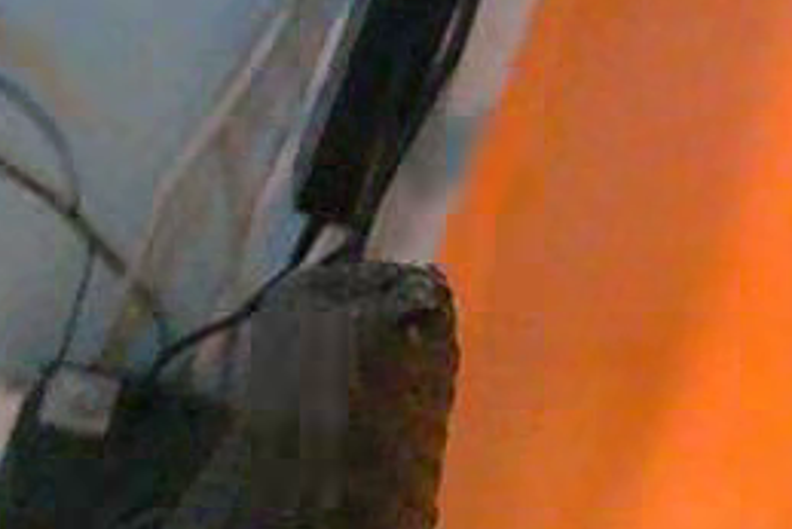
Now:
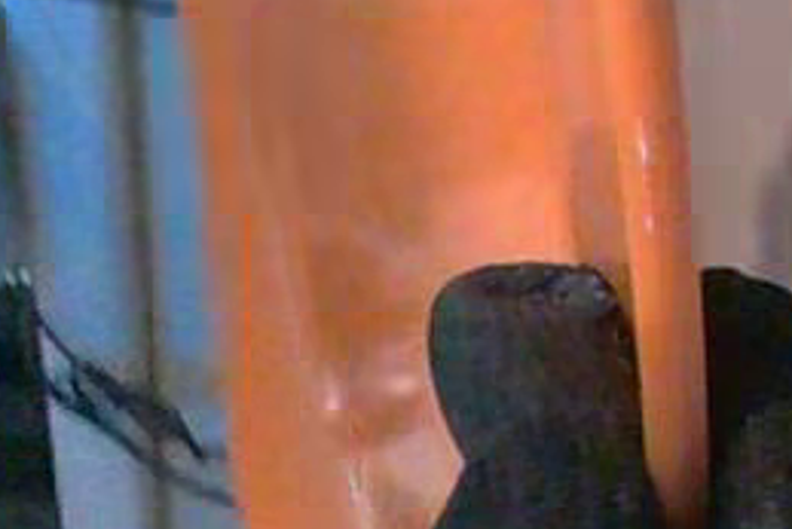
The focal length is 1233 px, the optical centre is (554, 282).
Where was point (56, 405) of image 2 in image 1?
out of view
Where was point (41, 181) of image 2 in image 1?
out of view
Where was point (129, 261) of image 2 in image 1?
out of view
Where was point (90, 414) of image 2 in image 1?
out of view
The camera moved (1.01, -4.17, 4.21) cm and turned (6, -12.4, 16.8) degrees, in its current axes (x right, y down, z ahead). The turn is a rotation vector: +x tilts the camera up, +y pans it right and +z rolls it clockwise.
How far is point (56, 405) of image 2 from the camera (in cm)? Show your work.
Same point in image 1: out of view, so can't triangulate
Estimated depth: about 50.9 cm
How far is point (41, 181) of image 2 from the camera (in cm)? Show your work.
Same point in image 1: out of view, so can't triangulate
Estimated depth: about 47.1 cm
